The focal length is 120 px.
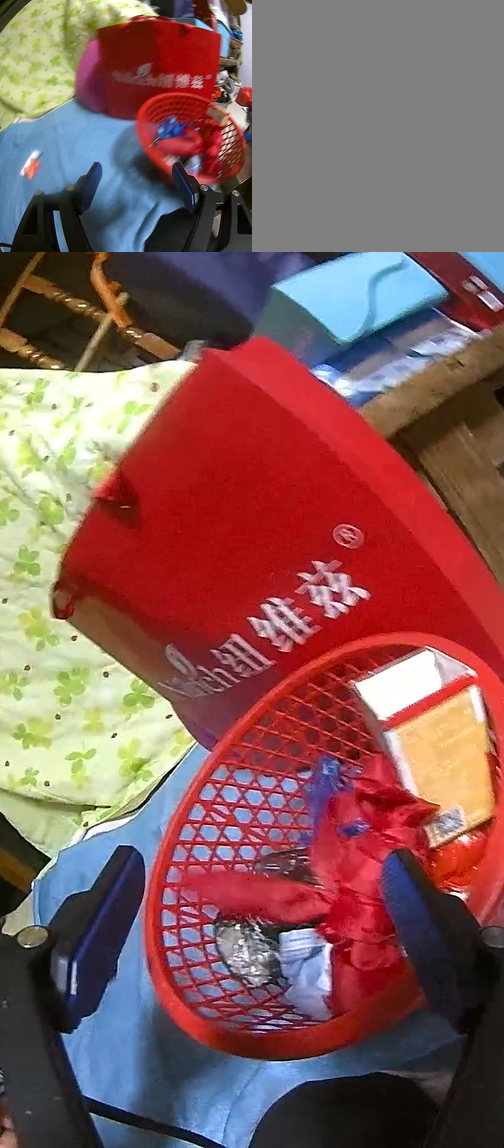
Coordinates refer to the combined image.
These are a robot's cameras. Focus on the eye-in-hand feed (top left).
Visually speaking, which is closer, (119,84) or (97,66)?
(119,84)

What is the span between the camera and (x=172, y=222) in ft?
0.548

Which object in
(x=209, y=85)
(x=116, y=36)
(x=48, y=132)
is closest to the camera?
(x=116, y=36)

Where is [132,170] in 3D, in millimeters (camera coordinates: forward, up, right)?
(280, -109, 16)

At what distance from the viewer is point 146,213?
19.4 cm

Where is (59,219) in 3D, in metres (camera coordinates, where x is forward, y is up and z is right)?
(0.188, -0.221, -0.172)

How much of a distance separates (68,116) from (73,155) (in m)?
0.270

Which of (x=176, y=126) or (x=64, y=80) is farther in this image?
(x=64, y=80)

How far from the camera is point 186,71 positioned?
0.803 ft

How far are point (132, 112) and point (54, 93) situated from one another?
26.67 inches

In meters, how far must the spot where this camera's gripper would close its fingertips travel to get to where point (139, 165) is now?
0.172

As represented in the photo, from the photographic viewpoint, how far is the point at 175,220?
166mm

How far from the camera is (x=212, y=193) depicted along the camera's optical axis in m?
0.056

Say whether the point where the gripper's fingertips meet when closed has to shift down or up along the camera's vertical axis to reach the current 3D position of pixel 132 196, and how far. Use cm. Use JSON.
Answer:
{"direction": "down", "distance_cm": 11.0}

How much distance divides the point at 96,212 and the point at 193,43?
43.4 centimetres

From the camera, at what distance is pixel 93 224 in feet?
0.594

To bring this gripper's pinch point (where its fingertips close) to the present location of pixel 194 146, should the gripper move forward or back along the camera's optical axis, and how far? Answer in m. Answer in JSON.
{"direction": "forward", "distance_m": 0.070}

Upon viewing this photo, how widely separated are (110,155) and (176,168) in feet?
0.841

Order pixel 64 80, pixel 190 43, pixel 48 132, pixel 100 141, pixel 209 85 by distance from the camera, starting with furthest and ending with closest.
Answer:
pixel 64 80 > pixel 48 132 > pixel 100 141 > pixel 209 85 > pixel 190 43

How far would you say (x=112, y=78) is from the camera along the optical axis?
33.2 cm

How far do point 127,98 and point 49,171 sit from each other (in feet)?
1.119

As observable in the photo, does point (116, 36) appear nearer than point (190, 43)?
No

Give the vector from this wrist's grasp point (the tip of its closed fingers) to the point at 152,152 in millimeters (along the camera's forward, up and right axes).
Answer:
(35, 5, 27)

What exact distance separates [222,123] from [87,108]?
21.92 inches

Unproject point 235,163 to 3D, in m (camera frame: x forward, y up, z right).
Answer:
(0.150, -0.070, 0.212)

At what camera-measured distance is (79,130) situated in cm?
43.4

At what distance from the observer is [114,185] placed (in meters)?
0.253
